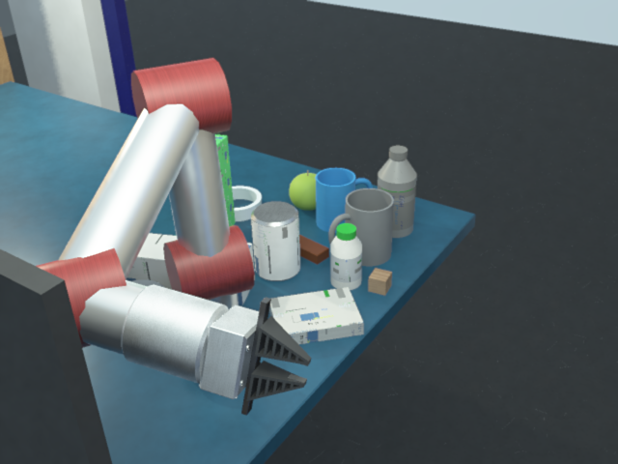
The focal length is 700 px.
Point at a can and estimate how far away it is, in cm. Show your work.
Location: (276, 241)
Endpoints: (273, 202), (279, 280)
Size in the image = √((279 − 273)² + (280 − 202)²) = 78 px
Physical size ≈ 12.4 cm
Distance from the camera = focal length × physical size / size in the image = 700 × 12.4 / 78 = 111.3 cm
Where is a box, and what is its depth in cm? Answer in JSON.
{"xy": [318, 315], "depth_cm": 100.6}
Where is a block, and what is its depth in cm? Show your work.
Location: (379, 281)
Endpoints: (377, 293), (382, 269)
Size in the image = √((382 − 377)² + (293 − 269)²) = 25 px
Physical size ≈ 3.7 cm
Distance from the camera = focal length × physical size / size in the image = 700 × 3.7 / 25 = 103.6 cm
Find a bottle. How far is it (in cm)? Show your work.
Location: (346, 258)
Endpoints: (346, 223), (346, 286)
Size in the image = 286 − 223 = 63 px
Physical size ≈ 10.0 cm
Distance from the camera = focal length × physical size / size in the image = 700 × 10.0 / 63 = 111.1 cm
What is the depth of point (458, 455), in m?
1.925
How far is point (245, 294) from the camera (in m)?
1.077
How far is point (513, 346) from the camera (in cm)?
229.6
